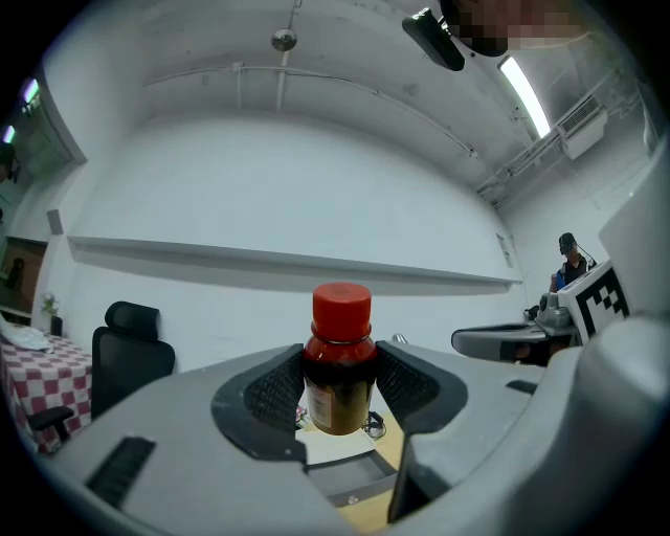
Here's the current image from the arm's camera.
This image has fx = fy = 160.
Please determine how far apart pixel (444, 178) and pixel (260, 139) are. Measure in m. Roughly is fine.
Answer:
roughly 2.26 m
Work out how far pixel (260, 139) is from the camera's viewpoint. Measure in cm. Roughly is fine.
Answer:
roughly 99 cm
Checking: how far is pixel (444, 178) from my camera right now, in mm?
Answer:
roughly 1782 mm
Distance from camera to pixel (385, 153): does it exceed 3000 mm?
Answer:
no
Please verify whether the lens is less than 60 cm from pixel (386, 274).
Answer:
no
